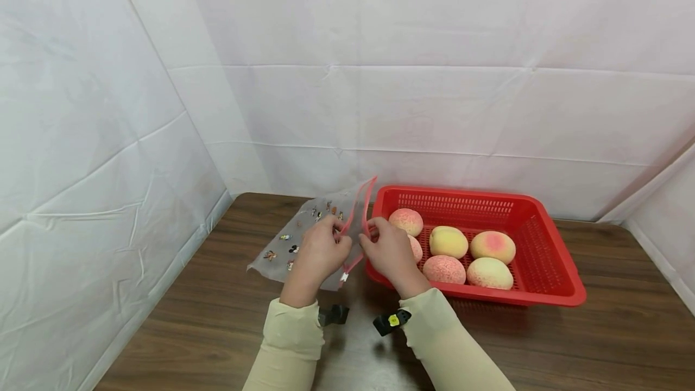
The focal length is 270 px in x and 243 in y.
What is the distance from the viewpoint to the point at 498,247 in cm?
53.5

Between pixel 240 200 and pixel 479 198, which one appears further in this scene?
pixel 240 200

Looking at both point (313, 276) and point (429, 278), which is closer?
point (313, 276)

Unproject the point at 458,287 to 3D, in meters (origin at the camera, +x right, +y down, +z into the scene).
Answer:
(0.177, 0.168, 0.454)

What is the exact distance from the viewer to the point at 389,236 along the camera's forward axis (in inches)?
16.73

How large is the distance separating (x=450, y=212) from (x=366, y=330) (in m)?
0.338

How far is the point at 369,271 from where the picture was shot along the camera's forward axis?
1.526 ft

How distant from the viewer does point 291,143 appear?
2.069ft

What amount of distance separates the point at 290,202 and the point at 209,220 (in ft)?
0.681

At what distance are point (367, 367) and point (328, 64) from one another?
1.928 ft

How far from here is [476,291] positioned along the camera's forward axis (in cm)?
44.7

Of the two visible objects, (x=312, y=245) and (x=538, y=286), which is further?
(x=538, y=286)

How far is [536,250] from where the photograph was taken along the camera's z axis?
1.771 feet

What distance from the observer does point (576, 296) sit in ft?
1.385

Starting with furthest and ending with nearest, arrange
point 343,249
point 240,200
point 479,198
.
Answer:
1. point 240,200
2. point 479,198
3. point 343,249

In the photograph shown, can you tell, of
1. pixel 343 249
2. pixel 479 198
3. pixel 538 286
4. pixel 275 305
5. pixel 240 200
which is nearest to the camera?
pixel 275 305

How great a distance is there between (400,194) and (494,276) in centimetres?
26.4

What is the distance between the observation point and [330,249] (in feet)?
1.281

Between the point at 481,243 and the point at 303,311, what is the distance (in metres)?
0.388

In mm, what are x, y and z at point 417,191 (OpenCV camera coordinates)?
(149, -15, 626)

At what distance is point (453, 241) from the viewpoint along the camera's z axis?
0.552 m

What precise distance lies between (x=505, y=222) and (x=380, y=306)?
0.360m

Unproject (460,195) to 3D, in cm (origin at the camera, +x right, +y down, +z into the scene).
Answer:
(24.3, -0.6, 61.1)
